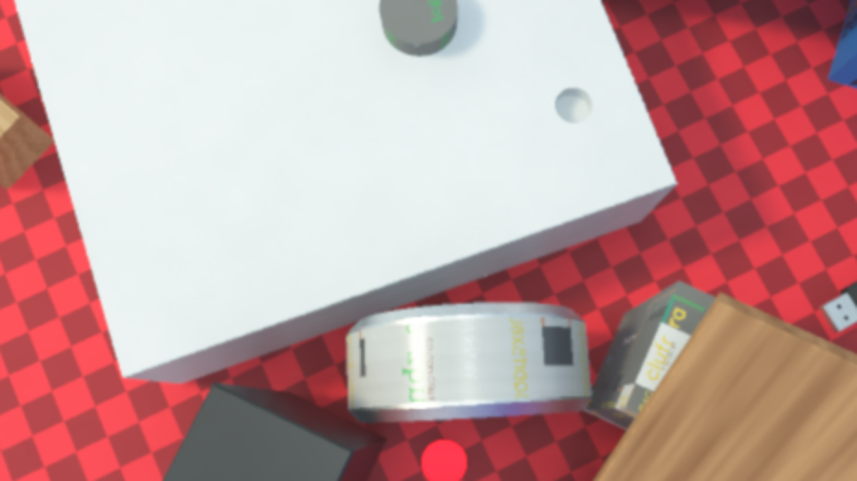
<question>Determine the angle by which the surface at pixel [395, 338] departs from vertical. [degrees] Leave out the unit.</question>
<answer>57</answer>
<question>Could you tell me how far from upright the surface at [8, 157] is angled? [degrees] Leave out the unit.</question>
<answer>0</answer>
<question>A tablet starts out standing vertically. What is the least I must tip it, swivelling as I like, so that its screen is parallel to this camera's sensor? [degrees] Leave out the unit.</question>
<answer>77</answer>
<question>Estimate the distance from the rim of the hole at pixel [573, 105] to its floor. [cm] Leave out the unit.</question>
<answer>0.7</answer>
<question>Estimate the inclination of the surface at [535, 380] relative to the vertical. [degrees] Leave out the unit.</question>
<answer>62</answer>
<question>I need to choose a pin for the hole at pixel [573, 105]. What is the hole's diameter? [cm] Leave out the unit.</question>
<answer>1.4</answer>
